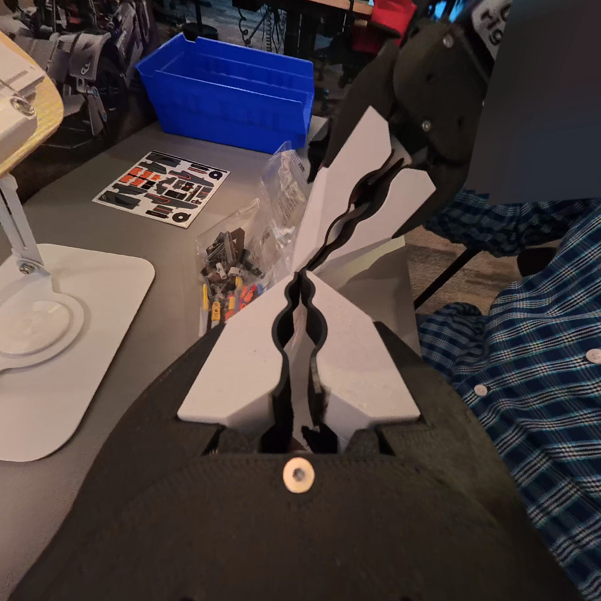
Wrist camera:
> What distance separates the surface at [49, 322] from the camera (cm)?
approximately 26.4 centimeters
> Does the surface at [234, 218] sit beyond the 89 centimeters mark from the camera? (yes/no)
no
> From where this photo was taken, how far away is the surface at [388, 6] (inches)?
approximately 56.0 inches
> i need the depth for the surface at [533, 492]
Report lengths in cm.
approximately 19.7 centimeters
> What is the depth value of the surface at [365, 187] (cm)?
approximately 17.4 centimeters
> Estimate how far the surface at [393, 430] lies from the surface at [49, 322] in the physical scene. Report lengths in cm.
approximately 35.1 centimeters
